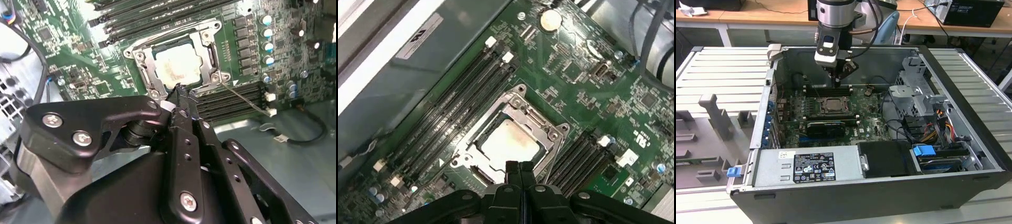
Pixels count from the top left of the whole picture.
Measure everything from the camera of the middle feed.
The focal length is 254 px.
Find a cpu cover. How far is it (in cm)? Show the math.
Location: (534, 119)
Edges: (480, 118), (541, 171)
Apparent span = sqrt((541 - 480)**2 + (171 - 118)**2) = 81 px
Physical span ~ 7.6 cm
Distance = focal length * physical span / apparent span = 254 * 7.6 / 81 = 23.8 cm
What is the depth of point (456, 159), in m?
0.237
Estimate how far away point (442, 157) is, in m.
0.237
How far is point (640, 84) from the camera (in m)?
0.244
